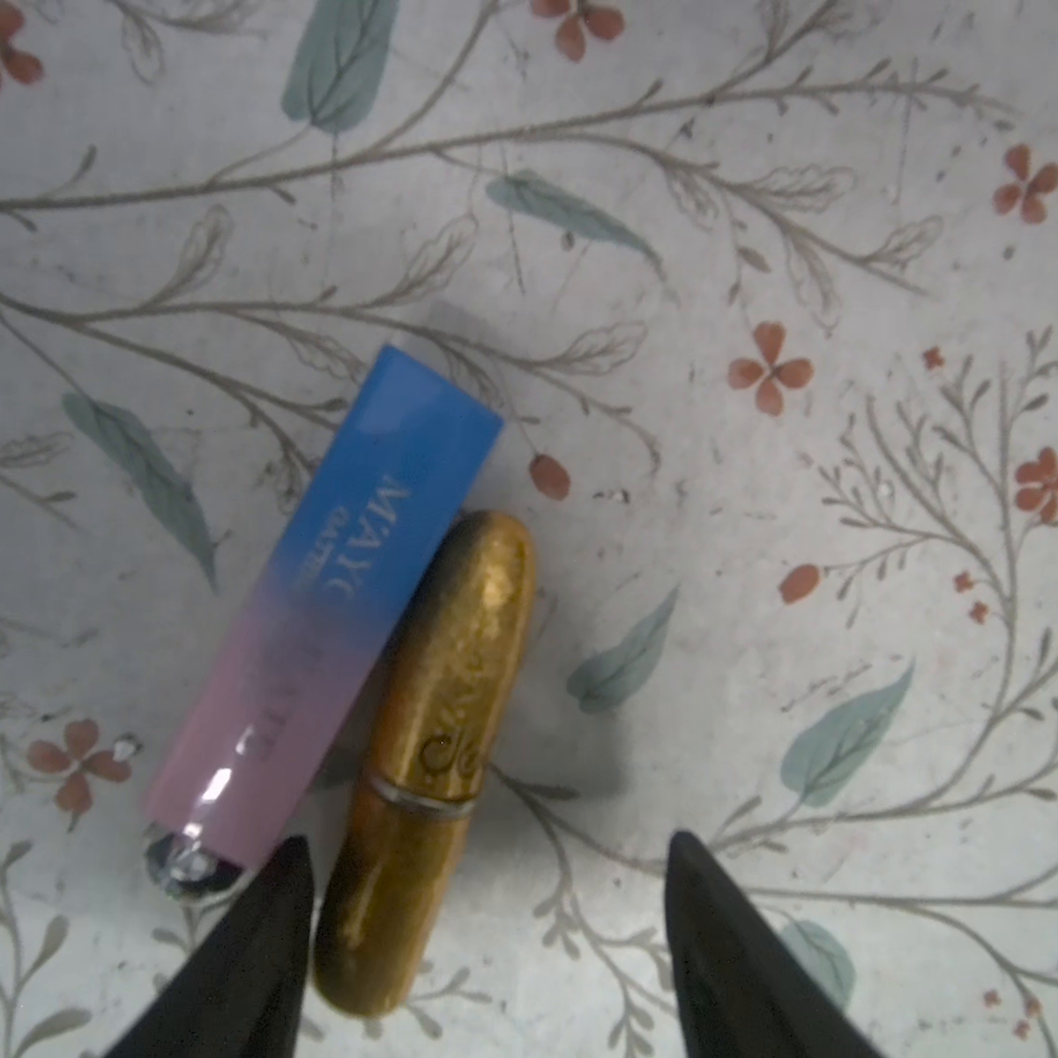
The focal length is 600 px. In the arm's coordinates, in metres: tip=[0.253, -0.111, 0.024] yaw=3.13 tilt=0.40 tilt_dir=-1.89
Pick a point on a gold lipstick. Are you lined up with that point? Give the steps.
Gold lipstick: pixel (430, 770)
Going straight down, the gripper lands at: (476, 824)
Gap right in the image ≈ -0.008 m
Gap up in the image ≈ 0.018 m
Image right, in the arm's axes = (cos(yaw), sin(yaw)) = (cos(3.13), sin(3.13)) = (-1.000, 0.012)
Image up, in the arm's axes = (-sin(yaw), cos(yaw)) = (-0.012, -1.000)
Move = gap right * image right + gap up * image up = -0.008 * (-1.000, 0.012) + 0.018 * (-0.012, -1.000) = (0.008, -0.018) m
Target = tip + move = (0.253, -0.111) + (0.008, -0.018) = (0.261, -0.129) m
Length of the move = sqrt(0.008^2 + (-0.018)^2) = 0.01970 m
Lined up (within 0.02 m)? 0.01970 < 0.02, so yes
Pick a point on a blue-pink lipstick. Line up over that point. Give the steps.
Blue-pink lipstick: pixel (334, 587)
Going straight down, the gripper lands at: (476, 824)
Gap right in the image ≈ -0.022 m
Gap up in the image ≈ 0.044 m
Image right, in the arm's axes = (cos(yaw), sin(yaw)) = (cos(3.13), sin(3.13)) = (-1.000, 0.012)
Image up, in the arm's axes = (-sin(yaw), cos(yaw)) = (-0.012, -1.000)
Move = gap right * image right + gap up * image up = -0.022 * (-1.000, 0.012) + 0.044 * (-0.012, -1.000) = (0.021, -0.044) m
Target = tip + move = (0.253, -0.111) + (0.021, -0.044) = (0.274, -0.155) m
Length of the move = sqrt(0.021^2 + (-0.044)^2) = 0.049 m
Lined up to begin with (within 0.02 m)? 0.049 >= 0.02, so no
